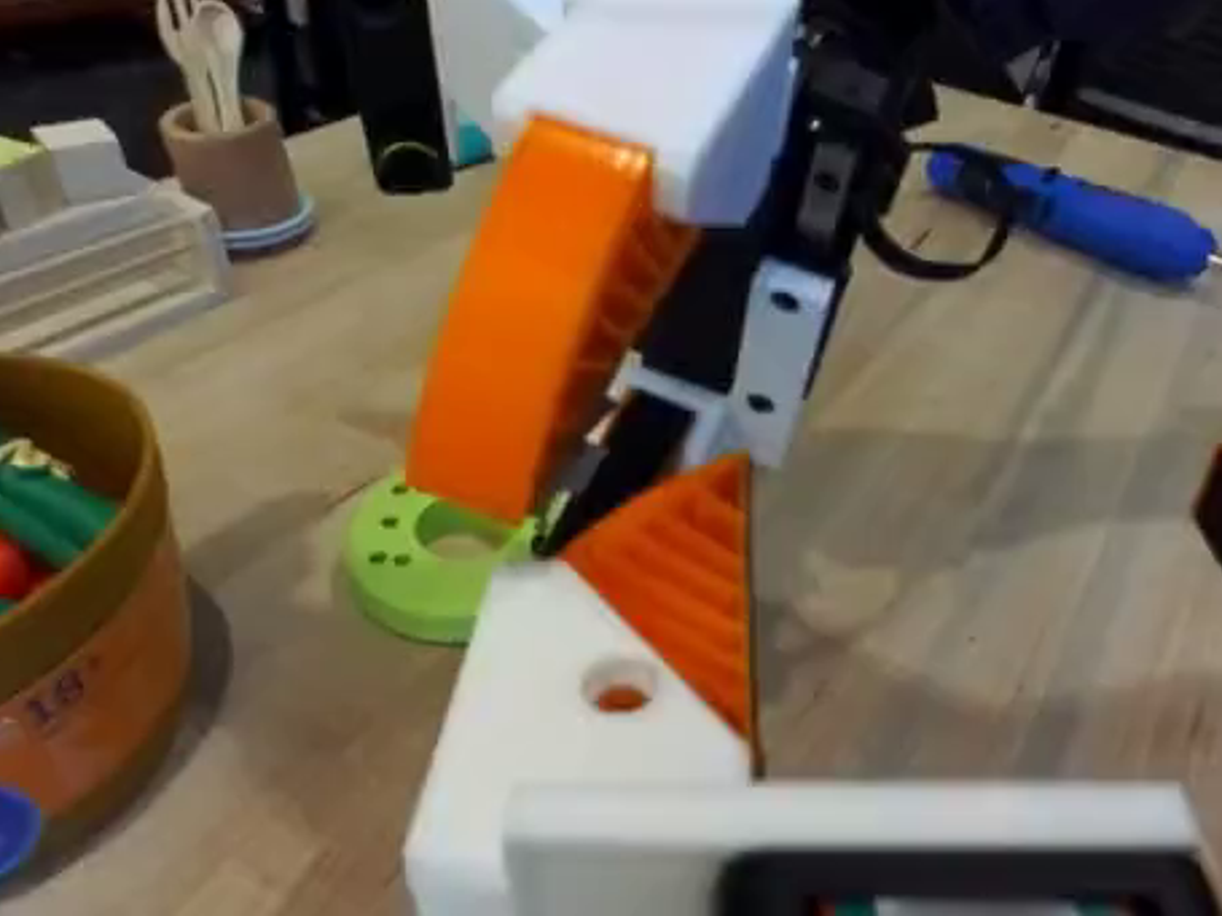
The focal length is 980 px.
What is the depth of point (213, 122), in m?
0.538
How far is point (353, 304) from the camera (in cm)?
52.5
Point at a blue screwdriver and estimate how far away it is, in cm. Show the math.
Location: (1121, 229)
Edge pixels: (1071, 248), (1092, 184)
Size in pixels = √((1092 - 1071)² + (248 - 184)²) = 67 px
True size ≈ 4.3 cm
Distance from the camera = focal length × true size / size in pixels = 980 × 4.3 / 67 = 62.9 cm
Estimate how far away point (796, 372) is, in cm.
23.7
